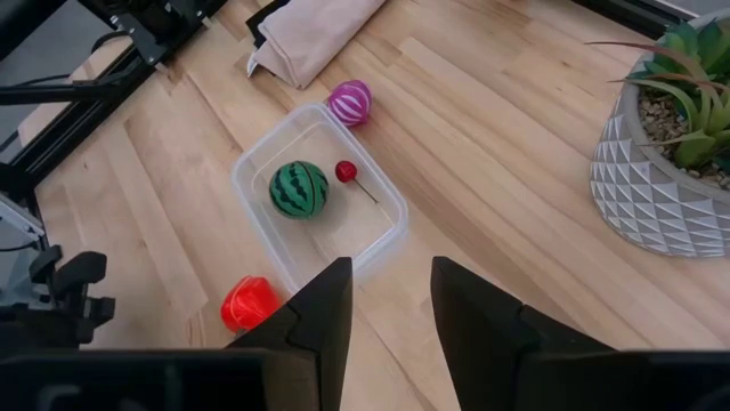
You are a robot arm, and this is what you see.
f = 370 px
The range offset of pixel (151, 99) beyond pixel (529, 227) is 10 inches.
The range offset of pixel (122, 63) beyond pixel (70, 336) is 11 inches.
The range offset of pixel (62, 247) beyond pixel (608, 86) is 7 inches.
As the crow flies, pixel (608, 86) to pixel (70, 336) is 22 inches.
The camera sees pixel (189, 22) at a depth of 23 inches.
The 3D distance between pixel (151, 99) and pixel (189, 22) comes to 5 inches.
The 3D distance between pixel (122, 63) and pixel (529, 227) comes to 27 inches.
